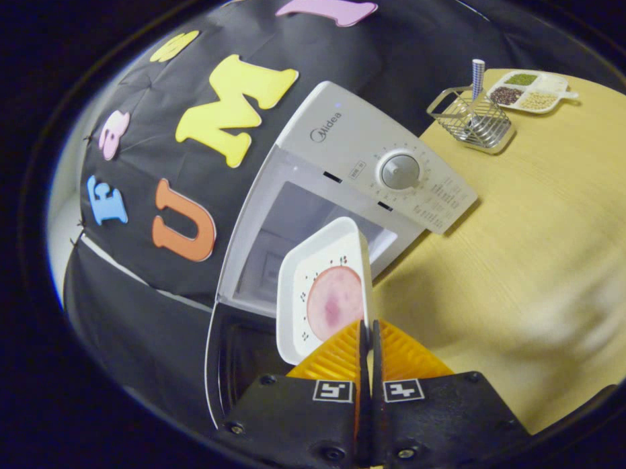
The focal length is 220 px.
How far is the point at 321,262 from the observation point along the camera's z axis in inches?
9.50

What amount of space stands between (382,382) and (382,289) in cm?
28.8

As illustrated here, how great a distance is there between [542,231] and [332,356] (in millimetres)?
240

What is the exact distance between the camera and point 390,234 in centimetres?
30.8

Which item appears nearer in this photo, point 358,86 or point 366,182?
point 366,182

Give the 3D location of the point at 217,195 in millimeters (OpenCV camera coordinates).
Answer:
(-298, -131, 603)

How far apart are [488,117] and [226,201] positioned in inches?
26.53

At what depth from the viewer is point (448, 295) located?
216 millimetres

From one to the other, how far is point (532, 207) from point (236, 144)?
2.139ft

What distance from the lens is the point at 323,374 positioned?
7.9 centimetres

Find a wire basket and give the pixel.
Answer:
[473,121]

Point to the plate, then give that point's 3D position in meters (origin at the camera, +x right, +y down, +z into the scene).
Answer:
(323, 285), at (0.009, 0.061, 0.220)

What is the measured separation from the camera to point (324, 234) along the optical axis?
9.22 inches

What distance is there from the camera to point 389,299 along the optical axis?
310 millimetres

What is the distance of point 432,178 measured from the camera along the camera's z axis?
196 mm

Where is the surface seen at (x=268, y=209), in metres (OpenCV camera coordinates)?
(-0.055, -0.035, 0.260)

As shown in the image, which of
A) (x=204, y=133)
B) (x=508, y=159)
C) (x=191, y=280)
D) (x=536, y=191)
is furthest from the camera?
(x=191, y=280)

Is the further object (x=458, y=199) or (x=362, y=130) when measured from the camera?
(x=458, y=199)

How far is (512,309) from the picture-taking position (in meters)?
0.130
